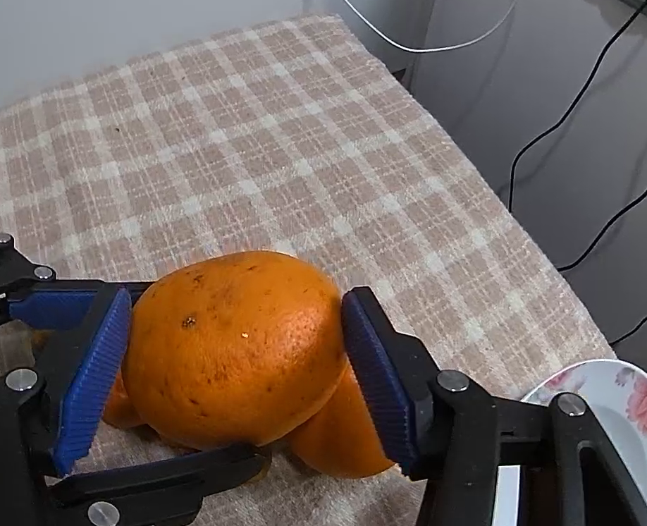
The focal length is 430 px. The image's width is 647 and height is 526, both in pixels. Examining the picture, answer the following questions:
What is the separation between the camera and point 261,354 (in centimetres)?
10.4

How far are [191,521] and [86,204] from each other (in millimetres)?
210

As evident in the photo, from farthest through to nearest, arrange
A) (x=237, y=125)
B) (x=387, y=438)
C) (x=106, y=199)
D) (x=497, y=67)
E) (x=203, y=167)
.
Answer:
(x=497, y=67) > (x=237, y=125) > (x=203, y=167) > (x=106, y=199) > (x=387, y=438)

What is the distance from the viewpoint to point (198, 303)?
0.360 feet

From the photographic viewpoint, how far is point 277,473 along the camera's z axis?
19.5 cm

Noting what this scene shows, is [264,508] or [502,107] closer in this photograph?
[264,508]

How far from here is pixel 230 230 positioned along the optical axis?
0.818 ft

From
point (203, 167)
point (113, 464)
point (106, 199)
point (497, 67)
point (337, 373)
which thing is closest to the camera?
point (337, 373)

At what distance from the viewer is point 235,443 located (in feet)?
0.35

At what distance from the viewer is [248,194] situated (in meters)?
0.26

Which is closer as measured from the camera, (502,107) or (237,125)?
(237,125)

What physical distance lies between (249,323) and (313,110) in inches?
9.33

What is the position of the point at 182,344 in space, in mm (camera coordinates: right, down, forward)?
(-34, 21, 103)

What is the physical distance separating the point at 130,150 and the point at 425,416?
26.0 cm

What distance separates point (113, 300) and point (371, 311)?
6.6 cm

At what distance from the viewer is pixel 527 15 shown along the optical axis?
0.35 metres

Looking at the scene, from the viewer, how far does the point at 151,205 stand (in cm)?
24.6

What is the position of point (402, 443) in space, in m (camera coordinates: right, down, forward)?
(0.016, 0.035, 0.078)

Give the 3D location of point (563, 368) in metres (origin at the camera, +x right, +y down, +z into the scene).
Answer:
(0.155, 0.072, 0.241)

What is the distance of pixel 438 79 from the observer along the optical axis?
0.51 meters

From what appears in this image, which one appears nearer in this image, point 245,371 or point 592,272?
point 245,371

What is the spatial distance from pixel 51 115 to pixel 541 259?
37.1 cm

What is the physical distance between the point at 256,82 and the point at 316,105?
5.1 centimetres
